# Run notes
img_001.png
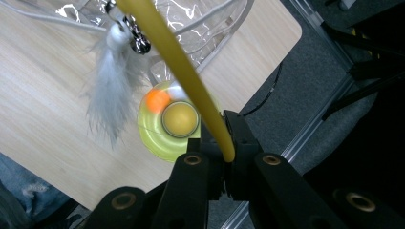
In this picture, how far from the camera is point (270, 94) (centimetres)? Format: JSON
{"value_cm": 120.9}
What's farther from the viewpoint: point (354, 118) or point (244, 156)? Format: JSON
{"value": "point (354, 118)"}
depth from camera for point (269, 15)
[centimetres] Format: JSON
{"value_cm": 47.1}
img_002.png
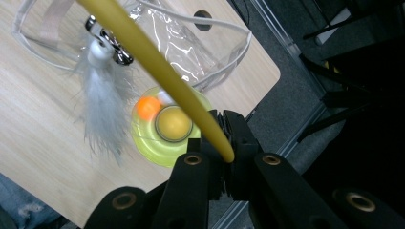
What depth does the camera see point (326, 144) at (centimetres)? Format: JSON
{"value_cm": 150.9}
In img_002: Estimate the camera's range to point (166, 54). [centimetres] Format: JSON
{"value_cm": 47.7}
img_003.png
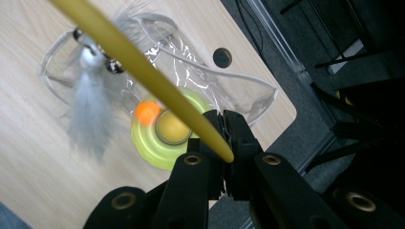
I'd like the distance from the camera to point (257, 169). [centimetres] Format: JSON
{"value_cm": 6.8}
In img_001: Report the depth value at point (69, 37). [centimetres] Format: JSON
{"value_cm": 37.6}
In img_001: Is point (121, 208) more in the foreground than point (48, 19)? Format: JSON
{"value": true}
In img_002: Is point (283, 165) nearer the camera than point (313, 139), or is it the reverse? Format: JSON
{"value": "point (283, 165)"}
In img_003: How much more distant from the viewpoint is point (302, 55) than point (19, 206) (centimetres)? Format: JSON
{"value_cm": 99.7}
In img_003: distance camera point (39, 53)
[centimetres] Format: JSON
{"value_cm": 38.9}
